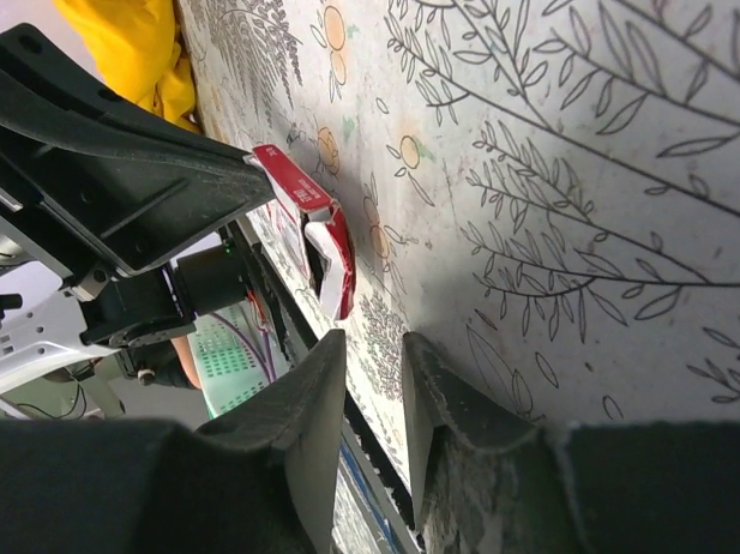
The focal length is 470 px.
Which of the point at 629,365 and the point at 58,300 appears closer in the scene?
the point at 629,365

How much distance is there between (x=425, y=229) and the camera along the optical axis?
117 millimetres

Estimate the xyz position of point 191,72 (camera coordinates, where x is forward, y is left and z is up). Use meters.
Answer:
(0.396, 0.151, 0.172)

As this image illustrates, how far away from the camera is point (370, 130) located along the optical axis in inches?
4.96

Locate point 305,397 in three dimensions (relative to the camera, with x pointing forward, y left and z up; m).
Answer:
(0.089, 0.012, -0.023)

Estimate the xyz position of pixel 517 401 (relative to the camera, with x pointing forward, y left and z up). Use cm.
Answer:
(10.5, -3.3, -2.8)

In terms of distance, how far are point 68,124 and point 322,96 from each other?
0.349ft

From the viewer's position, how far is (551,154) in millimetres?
71

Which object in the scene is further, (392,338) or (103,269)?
(103,269)

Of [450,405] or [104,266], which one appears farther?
[104,266]

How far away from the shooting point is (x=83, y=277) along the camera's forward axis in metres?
0.21

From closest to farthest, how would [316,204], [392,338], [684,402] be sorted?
[684,402] → [316,204] → [392,338]

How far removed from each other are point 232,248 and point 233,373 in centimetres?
38.8

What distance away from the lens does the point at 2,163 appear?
181mm

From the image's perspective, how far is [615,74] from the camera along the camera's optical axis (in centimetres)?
5.7

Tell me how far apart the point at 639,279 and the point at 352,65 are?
0.297ft

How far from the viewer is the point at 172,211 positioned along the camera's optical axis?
0.21 m

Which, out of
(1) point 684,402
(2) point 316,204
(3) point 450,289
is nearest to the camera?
(1) point 684,402

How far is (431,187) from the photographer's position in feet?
0.35

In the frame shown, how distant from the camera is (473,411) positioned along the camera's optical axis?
81mm

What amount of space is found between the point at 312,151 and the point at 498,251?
0.11 meters

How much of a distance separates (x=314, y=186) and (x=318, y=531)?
0.10 m

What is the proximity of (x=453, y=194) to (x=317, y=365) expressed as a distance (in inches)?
1.92
